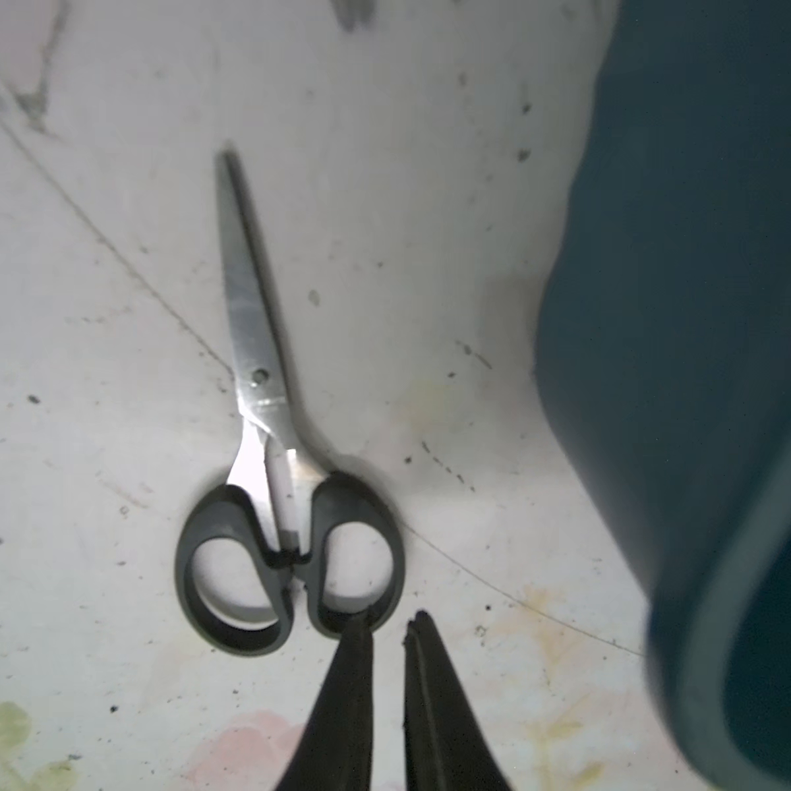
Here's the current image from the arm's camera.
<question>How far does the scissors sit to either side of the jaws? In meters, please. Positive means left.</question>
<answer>0.014</answer>
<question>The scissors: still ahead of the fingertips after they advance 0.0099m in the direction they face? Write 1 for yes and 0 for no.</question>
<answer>1</answer>
